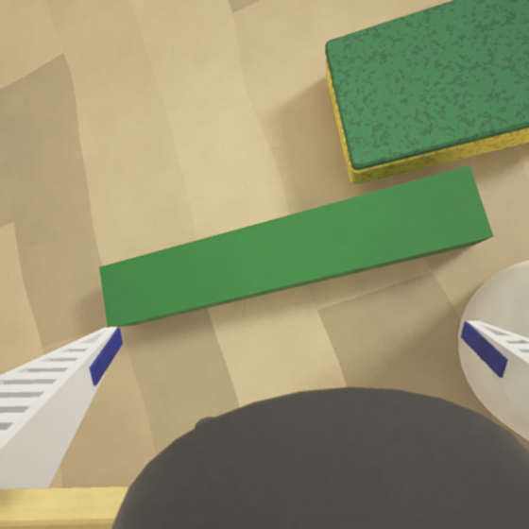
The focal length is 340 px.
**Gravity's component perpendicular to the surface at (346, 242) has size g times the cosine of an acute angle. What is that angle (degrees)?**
0 deg.

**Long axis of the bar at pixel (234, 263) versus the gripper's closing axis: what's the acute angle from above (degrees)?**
11 deg.

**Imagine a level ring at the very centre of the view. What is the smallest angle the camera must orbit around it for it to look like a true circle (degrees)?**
14 deg.

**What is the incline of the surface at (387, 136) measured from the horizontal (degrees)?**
0 deg.

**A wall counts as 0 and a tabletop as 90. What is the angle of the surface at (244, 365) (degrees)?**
90 deg.

